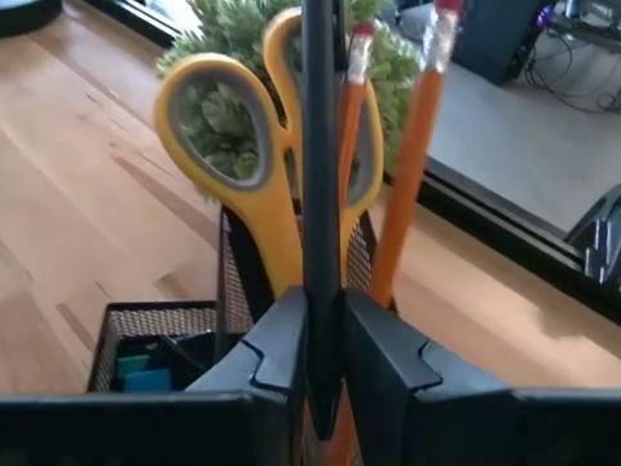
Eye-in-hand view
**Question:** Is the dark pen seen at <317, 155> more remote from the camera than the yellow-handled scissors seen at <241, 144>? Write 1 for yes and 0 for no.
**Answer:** 0

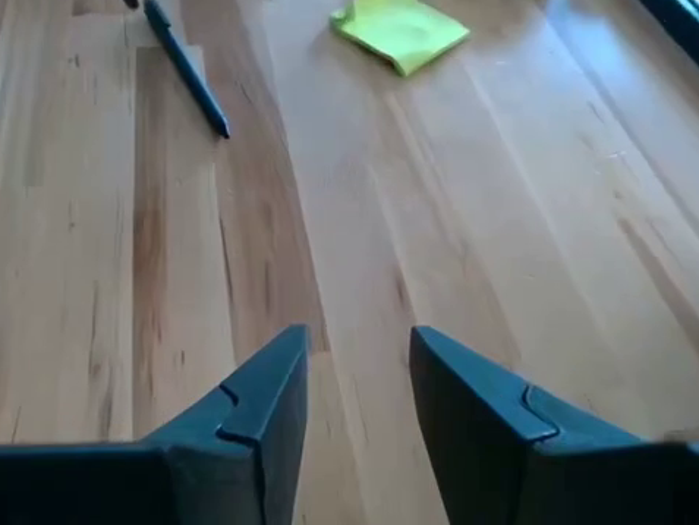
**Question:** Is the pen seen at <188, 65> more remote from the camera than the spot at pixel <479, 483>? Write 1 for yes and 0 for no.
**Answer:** 1

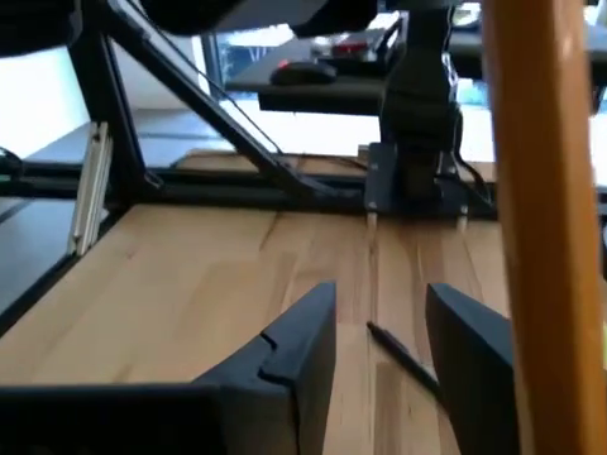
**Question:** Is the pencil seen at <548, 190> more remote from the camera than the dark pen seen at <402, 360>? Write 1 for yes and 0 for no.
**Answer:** 0

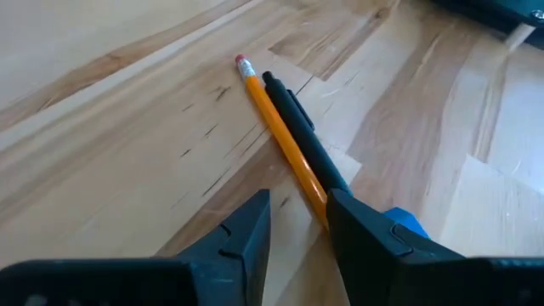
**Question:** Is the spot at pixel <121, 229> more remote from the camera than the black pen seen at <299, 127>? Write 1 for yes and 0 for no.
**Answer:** 0

